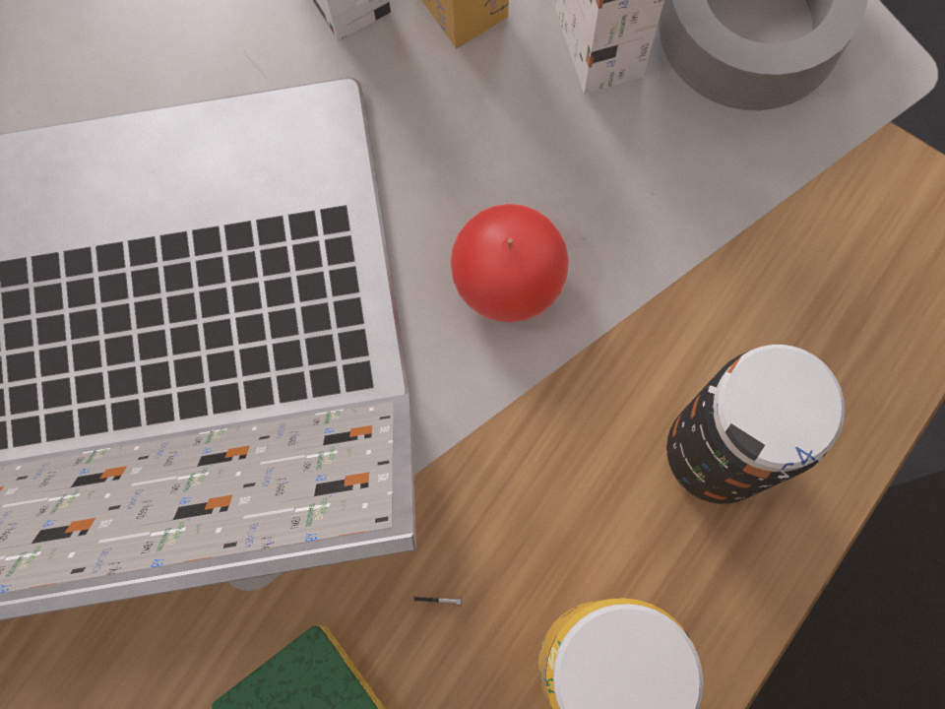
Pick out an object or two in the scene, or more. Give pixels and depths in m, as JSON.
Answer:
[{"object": "laptop", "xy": [197, 351], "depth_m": 0.655}, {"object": "jar", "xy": [756, 424], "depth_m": 0.503}]

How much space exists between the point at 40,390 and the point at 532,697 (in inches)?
12.83

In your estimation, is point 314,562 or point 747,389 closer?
point 314,562

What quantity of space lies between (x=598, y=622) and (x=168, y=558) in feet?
0.617

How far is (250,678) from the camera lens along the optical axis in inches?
23.55

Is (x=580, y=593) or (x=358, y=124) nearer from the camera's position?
(x=580, y=593)

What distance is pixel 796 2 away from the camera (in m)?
0.710

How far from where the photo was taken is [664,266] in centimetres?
67.4

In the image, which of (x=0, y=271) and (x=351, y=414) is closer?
(x=351, y=414)

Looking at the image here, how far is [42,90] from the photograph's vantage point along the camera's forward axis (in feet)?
2.320

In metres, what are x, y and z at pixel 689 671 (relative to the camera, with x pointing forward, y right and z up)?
(0.501, 0.095, -0.139)

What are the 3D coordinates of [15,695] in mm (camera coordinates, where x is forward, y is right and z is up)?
(628, -251, -187)

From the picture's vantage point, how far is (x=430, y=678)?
62.6 cm

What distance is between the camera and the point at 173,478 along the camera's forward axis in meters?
0.575

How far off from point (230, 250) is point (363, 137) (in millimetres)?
104

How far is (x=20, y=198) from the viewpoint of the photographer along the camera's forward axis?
679mm

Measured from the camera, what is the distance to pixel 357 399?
2.126 feet

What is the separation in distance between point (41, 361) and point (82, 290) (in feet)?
0.153
